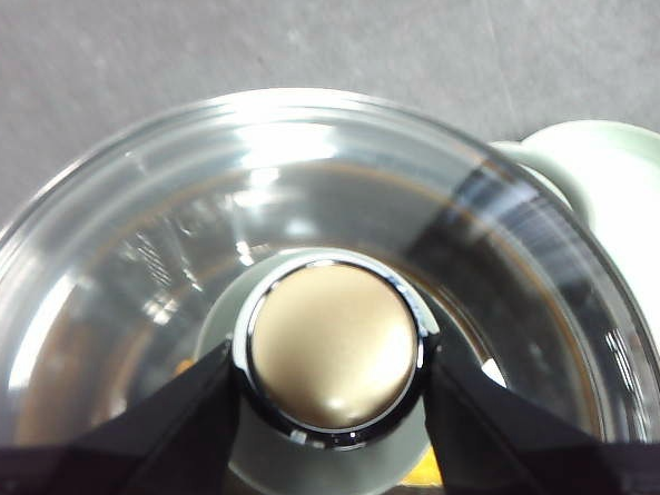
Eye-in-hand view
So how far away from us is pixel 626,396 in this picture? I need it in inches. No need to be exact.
7

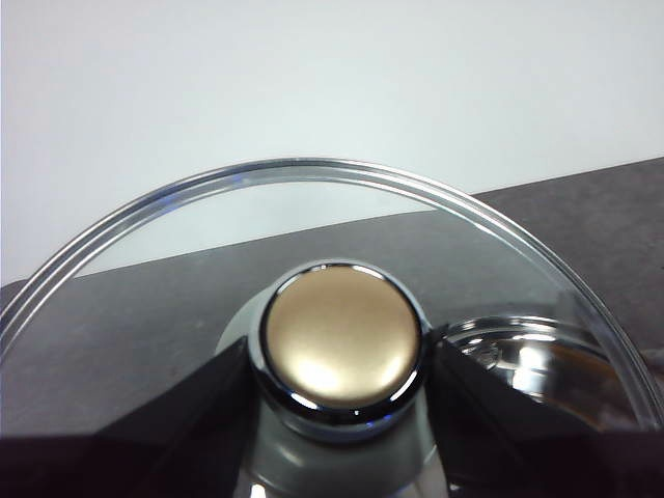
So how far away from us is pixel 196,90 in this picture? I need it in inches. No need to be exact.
28

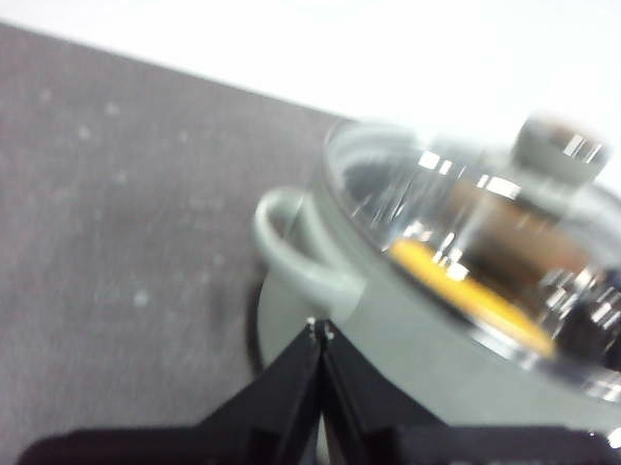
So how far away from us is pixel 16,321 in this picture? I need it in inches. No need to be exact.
11

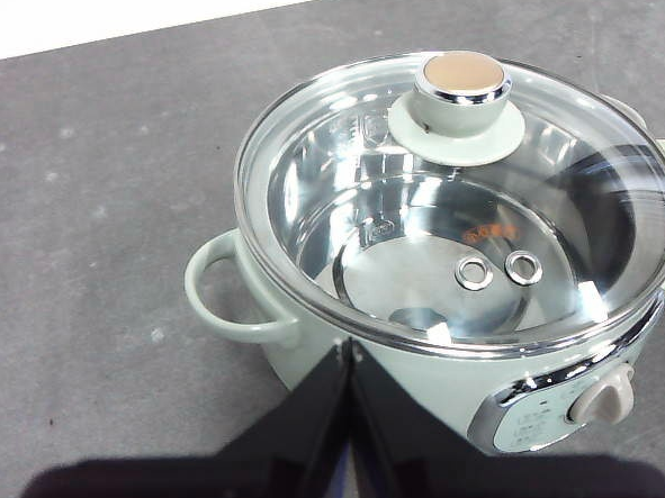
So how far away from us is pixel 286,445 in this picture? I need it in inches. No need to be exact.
3

